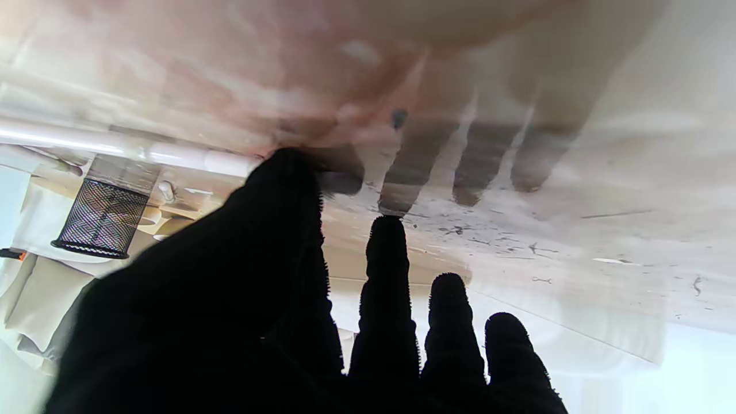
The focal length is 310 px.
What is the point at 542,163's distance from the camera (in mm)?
65

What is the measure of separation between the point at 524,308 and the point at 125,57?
539 mm

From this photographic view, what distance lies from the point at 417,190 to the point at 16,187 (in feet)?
3.95

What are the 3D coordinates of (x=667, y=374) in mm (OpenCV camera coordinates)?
(396, 217, 412)

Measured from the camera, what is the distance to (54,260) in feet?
2.31

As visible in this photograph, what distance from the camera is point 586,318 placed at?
0.46 metres

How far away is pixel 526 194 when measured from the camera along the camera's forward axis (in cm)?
8.4

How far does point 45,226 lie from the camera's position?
0.76 meters

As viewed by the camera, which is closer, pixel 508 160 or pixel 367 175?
pixel 508 160

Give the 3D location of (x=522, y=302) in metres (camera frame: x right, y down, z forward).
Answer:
(0.234, 0.140, 0.485)

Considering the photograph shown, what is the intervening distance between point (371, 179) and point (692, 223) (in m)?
0.09

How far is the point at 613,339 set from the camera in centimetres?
44.6

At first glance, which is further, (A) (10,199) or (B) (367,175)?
(A) (10,199)

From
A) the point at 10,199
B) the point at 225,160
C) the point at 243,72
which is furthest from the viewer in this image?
the point at 10,199

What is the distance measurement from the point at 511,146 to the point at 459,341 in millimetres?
91

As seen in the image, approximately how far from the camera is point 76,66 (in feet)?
0.24

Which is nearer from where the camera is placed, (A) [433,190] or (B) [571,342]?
(A) [433,190]

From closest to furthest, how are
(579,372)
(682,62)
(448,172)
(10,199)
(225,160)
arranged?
(682,62)
(448,172)
(225,160)
(579,372)
(10,199)

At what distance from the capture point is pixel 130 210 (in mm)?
478

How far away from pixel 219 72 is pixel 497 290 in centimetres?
51.7

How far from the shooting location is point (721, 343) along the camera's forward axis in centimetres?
38.6

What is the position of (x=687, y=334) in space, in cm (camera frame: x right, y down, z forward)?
(42.0, 16.3, 40.8)

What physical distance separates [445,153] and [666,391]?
0.56m
